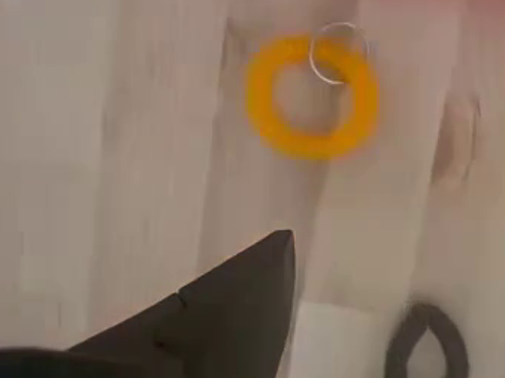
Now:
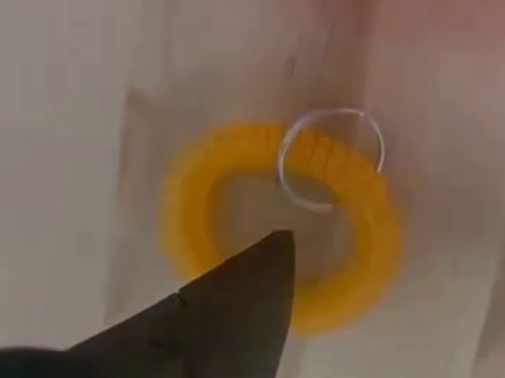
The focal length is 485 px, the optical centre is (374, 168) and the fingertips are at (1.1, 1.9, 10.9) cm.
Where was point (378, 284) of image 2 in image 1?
[370, 126]
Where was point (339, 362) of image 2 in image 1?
[348, 175]
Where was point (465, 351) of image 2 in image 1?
[424, 175]
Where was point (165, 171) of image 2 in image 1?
[246, 66]
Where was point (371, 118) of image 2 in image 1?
[361, 31]
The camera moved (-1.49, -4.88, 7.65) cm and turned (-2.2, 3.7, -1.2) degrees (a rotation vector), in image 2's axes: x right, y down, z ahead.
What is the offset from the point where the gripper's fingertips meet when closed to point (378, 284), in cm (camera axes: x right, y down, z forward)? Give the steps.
In image 1: (370, 126)
Lens distortion: small
With the camera's turn undone = (370, 126) rotated by (2.2, -3.7, 1.2) degrees = (340, 107)
Disparity in y = 107 - 284 = -177 px
Pixels from centre = 107 - 168 = -61 px
Depth = (focal length × move down - pixels from centre × move ahead) / disparity = (485 × (-4.88) - (-61) × 7.65) / (-177) = (-2366.8 - (-466.65)) / (-177) = -1900.15 / (-177) = 10.7 cm
Right of the camera = (x - centre x) × depth / focal length = (378 - 374) × 10.7 / 485 = 0.1 cm
Down from the camera = (y - centre y) × depth / focal length = (284 - 168) × 10.7 / 485 = 2.6 cm
From the fingertips = (right, down, depth) - fingertips = (0.1, 2.6, 10.7) - (1.1, 1.9, 10.9) = (-1.0, 0.7, -0.2) cm
Between the fingers? yes
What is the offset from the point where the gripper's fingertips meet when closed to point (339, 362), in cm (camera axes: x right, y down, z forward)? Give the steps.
In image 1: (348, 175)
Lens distortion: small
With the camera's turn undone = (348, 175) rotated by (2.2, -3.7, 1.2) degrees = (316, 155)
Disparity in y = 155 - 362 = -207 px
Pixels from centre = 155 - 168 = -13 px
Depth = (focal length × move down - pixels from centre × move ahead) / disparity = (485 × (-4.88) - (-13) × 7.65) / (-207) = (-2366.8 - (-99.45)) / (-207) = -2267.35 / (-207) = 11.0 cm
Right of the camera = (x - centre x) × depth / focal length = (339 - 374) × 11.0 / 485 = -0.8 cm
Down from the camera = (y - centre y) × depth / focal length = (362 - 168) × 11.0 / 485 = 4.4 cm
From the fingertips = (right, down, depth) - fingertips = (-0.8, 4.4, 11.0) - (1.1, 1.9, 10.9) = (-1.9, 2.5, 0.1) cm
Between the fingers? no
